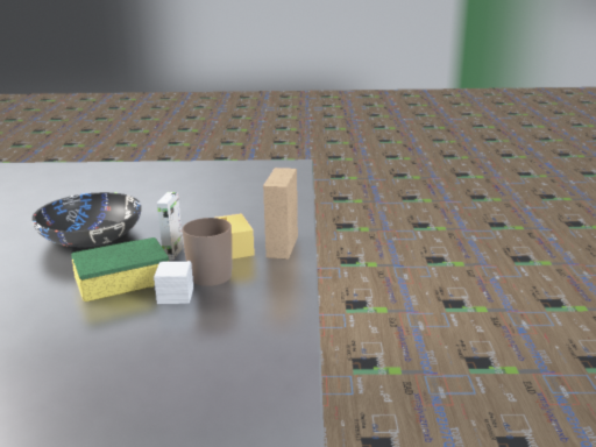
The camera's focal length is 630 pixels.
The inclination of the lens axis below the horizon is 23°.
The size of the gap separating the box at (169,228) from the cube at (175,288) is 0.07 m.
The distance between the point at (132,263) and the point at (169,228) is 0.08 m.
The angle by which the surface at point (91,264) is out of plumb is 90°.
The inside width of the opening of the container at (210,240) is 0.05 m.
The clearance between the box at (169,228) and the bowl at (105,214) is 0.06 m.
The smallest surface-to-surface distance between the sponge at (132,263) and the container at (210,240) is 0.02 m.
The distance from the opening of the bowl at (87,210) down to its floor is 0.03 m.
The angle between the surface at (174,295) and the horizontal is 90°.
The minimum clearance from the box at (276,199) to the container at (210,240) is 0.05 m.
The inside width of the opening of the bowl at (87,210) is 0.13 m.
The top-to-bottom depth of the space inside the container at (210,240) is 0.06 m.
